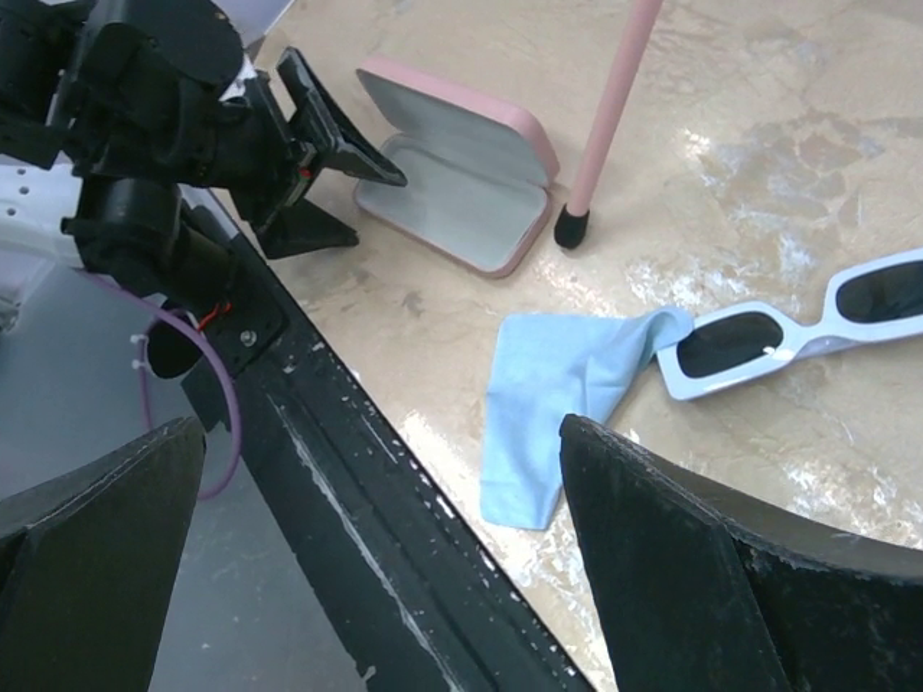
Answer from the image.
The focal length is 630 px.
[INFO] end effector advance needed to reach the light blue cloth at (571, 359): 7.1 inches
[INFO] TCP approach offset of the pink case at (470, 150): 12.7 inches
[INFO] lateral gap from the jaws to the pink case: right: 2.5 inches
[INFO] the light blue cloth sideways distance from gripper: right: 4.7 inches
